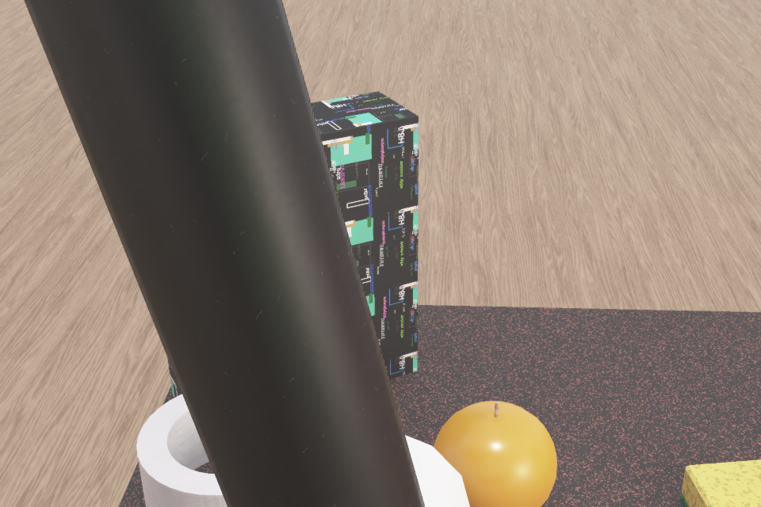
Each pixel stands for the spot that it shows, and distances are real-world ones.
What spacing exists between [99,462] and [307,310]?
140.5 cm

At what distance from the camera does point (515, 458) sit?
57.1 centimetres

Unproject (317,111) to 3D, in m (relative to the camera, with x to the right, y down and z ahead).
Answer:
(-0.043, -0.097, 0.669)

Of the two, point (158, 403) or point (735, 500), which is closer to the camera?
point (735, 500)

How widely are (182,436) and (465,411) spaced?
0.186 metres

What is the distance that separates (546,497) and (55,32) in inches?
16.73

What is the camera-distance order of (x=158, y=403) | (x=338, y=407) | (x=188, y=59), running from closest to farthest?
(x=188, y=59), (x=338, y=407), (x=158, y=403)

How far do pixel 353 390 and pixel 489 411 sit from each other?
0.277 meters

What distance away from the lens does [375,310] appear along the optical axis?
71.2 centimetres

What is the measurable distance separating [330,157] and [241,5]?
36.6 cm

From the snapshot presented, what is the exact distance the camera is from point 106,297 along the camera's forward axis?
208.3cm

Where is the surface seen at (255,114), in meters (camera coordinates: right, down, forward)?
(-0.036, -0.040, 0.285)

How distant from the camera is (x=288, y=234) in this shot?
302 mm

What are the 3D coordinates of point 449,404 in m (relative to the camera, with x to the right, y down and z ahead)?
(0.051, 0.110, 0.718)

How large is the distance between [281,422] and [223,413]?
0.019m

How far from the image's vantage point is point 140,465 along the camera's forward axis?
1.947 feet

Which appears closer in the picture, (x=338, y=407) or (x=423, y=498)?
(x=338, y=407)

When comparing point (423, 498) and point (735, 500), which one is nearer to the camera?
point (423, 498)

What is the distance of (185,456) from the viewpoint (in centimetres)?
64.6

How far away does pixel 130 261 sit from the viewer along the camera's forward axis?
1.059ft

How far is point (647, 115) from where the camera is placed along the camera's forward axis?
9.924 ft

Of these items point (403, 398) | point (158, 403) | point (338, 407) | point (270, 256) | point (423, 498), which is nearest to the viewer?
point (270, 256)

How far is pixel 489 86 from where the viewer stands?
3.290 metres
